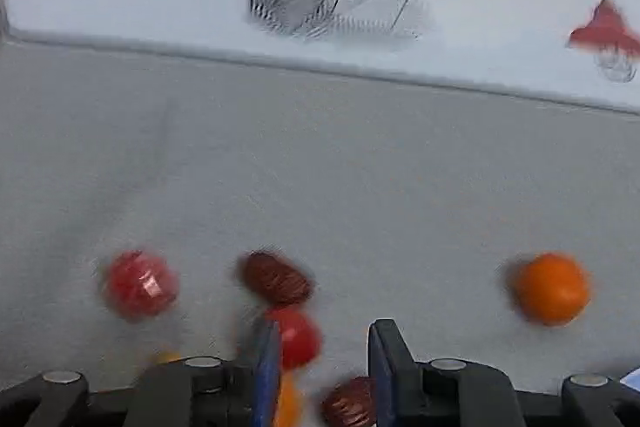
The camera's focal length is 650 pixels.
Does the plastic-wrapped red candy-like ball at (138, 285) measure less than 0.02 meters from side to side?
no
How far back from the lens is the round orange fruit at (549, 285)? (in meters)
0.311 meters
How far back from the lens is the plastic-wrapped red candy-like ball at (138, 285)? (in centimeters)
26.1 centimeters
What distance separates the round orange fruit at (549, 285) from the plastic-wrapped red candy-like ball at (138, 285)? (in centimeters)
19.6 centimeters
